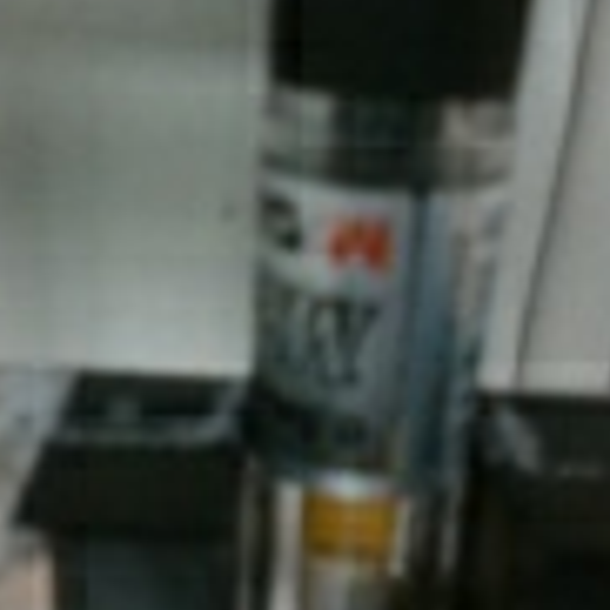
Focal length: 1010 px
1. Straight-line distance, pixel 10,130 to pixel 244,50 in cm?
2.8 cm.
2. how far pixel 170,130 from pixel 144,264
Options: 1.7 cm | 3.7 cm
1.7 cm
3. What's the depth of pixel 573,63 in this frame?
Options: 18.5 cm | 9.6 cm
9.6 cm
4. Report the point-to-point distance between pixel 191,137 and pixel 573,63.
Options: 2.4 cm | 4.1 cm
4.1 cm
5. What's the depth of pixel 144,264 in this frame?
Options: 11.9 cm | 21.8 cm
11.9 cm
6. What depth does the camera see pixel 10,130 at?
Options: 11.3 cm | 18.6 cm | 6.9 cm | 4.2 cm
11.3 cm
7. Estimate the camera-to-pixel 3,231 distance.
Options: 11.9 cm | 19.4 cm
11.9 cm
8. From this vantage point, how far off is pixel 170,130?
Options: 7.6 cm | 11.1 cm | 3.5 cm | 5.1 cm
11.1 cm
